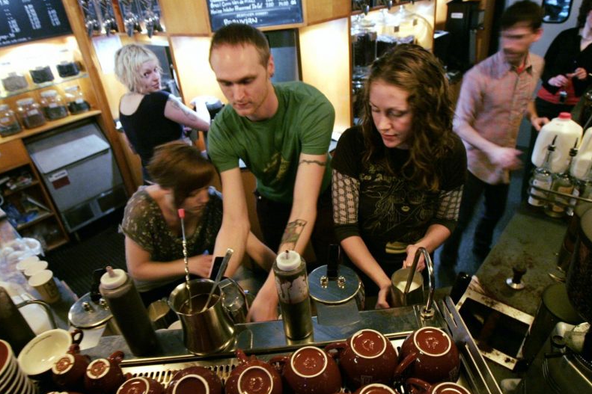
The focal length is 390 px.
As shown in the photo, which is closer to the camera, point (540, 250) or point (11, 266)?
point (540, 250)

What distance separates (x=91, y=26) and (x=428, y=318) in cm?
386

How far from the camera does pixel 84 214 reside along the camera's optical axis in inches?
150

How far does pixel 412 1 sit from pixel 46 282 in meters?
3.49

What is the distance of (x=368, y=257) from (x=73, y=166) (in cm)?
322

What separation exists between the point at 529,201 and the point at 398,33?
2.68m

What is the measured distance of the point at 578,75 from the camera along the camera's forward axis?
9.99 feet

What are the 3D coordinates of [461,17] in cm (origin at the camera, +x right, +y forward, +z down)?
(184, 436, -199)

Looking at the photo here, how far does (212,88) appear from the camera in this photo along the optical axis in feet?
10.2

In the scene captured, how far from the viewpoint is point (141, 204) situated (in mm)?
1658

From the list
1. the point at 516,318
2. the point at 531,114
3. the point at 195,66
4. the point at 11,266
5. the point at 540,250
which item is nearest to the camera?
the point at 516,318

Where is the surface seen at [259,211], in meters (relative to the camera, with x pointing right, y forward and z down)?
(-0.21, 2.24, 0.09)

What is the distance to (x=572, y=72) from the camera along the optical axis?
3083 mm

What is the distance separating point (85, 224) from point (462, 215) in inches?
136

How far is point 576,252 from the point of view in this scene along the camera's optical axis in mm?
695

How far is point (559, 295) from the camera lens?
1.09m

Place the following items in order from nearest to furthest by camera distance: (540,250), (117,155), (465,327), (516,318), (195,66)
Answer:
(465,327) → (516,318) → (540,250) → (195,66) → (117,155)

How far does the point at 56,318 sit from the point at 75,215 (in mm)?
2655

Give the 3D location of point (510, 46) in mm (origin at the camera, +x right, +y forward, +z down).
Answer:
(1182, 2164, -830)

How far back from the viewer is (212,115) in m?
3.07

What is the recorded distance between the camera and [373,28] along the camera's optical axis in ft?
11.5

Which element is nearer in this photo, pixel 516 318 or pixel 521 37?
pixel 516 318
